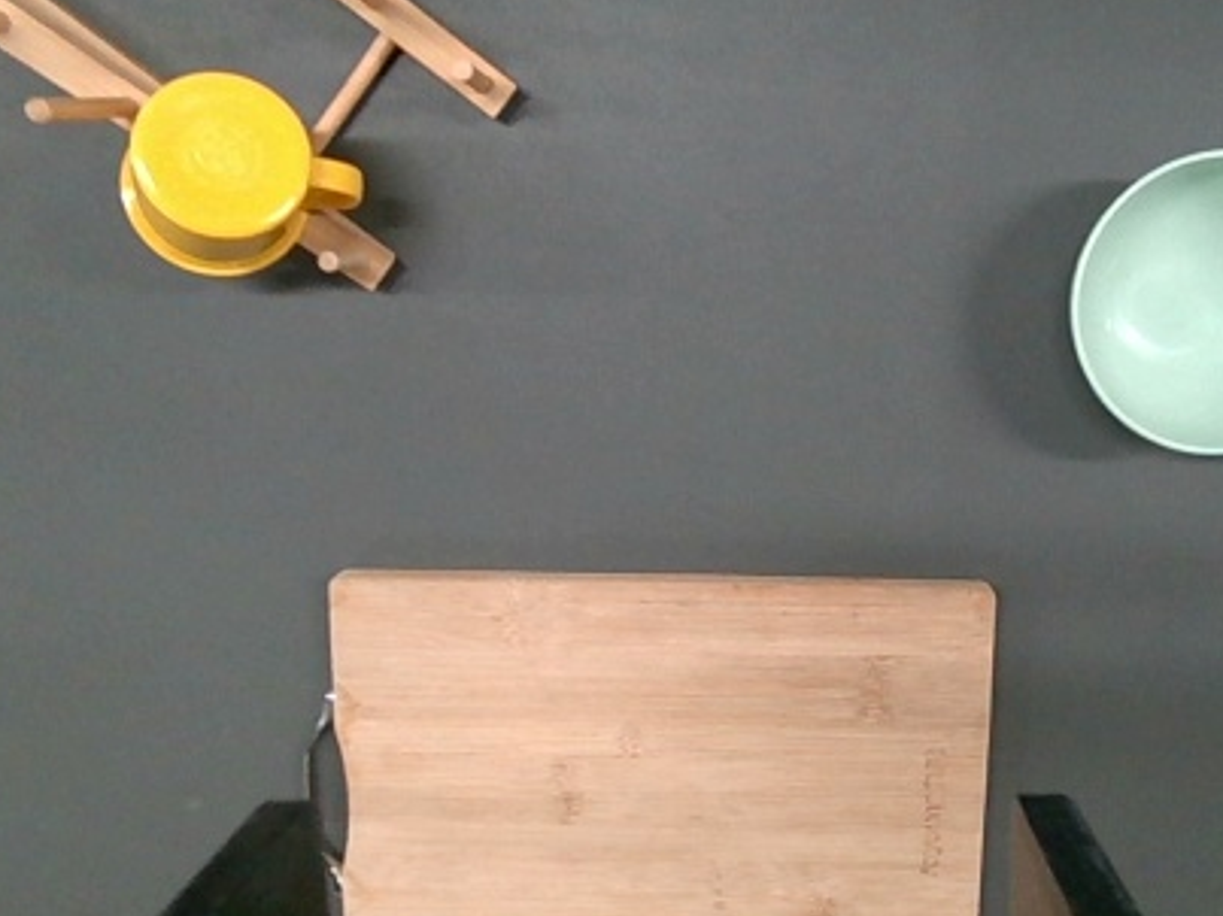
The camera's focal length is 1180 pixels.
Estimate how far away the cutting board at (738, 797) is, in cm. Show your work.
Physical size ~ 32.3 cm
Edge pixels: (349, 791), (981, 802)
Size in the image = sqrt((981 - 349)**2 + (802 - 791)**2) = 632 px
Distance = focal length * physical size / size in the image = 1180 * 32.3 / 632 = 60.3 cm
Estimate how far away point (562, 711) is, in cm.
59.3
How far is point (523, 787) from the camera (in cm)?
60.0
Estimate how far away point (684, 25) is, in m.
0.56
